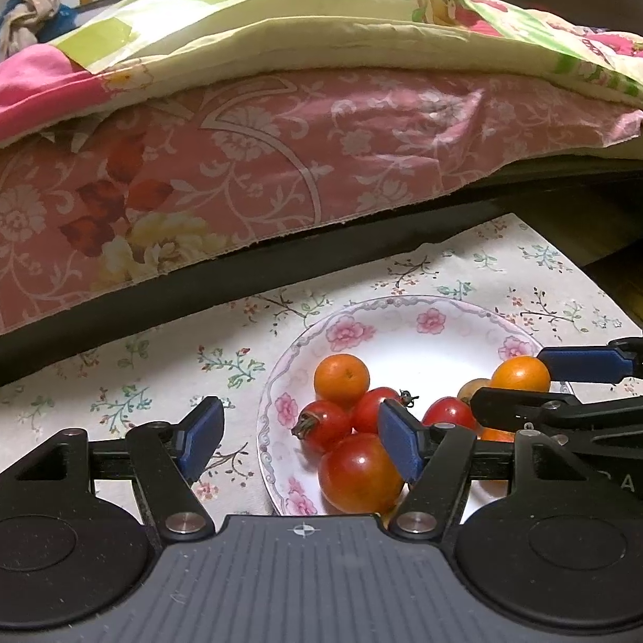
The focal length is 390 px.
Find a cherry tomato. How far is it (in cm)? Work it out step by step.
Pixel: (323, 424)
Edges: (309, 445), (337, 406)
Span in pixels = sqrt((337 - 309)^2 + (445 - 406)^2) = 48 px
Real span ≈ 2.4 cm
Distance from the camera = focal length * real span / span in pixels = 390 * 2.4 / 48 = 19.5 cm
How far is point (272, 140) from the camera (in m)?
0.241
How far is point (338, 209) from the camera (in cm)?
27.5
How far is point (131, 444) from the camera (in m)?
0.091
